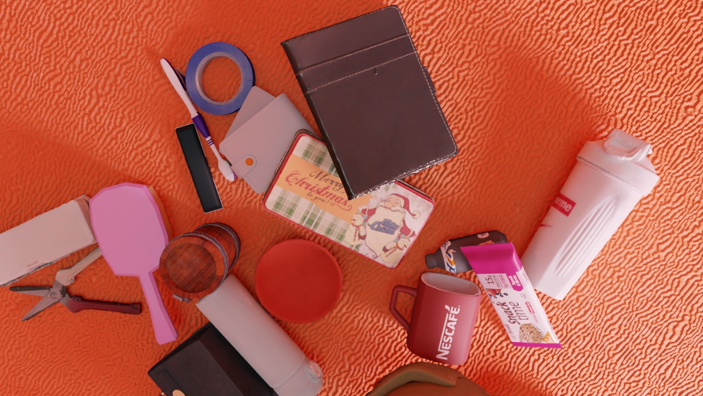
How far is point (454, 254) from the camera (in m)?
0.659
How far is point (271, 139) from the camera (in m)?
0.653
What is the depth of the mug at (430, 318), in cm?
68.3
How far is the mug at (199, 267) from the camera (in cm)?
66.9
